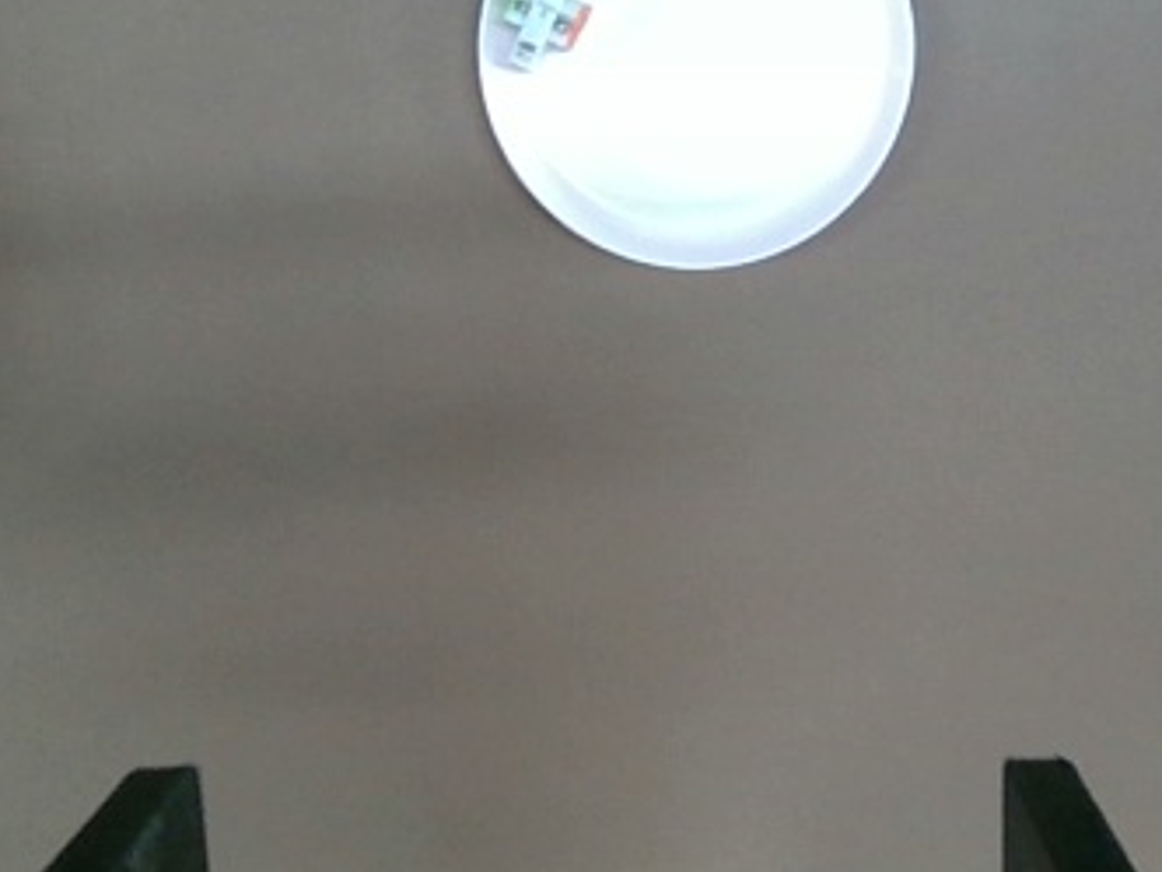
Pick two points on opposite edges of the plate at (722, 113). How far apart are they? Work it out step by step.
Actual size ≈ 18.3 cm
Edges: (481, 49), (911, 49)
Apparent size = 911 − 481 = 430 px
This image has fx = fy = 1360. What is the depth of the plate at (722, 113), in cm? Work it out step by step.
Depth = focal length × actual size ÷ apparent size = 1360 × 18.3 ÷ 430 = 57.9 cm
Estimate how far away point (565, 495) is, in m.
0.628
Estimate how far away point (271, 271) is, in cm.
60.6
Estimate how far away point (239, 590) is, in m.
0.635
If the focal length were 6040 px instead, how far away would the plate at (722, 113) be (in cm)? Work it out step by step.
Depth = focal length × actual size ÷ apparent size = 6040 × 18.3 ÷ 430 = 257.1 cm
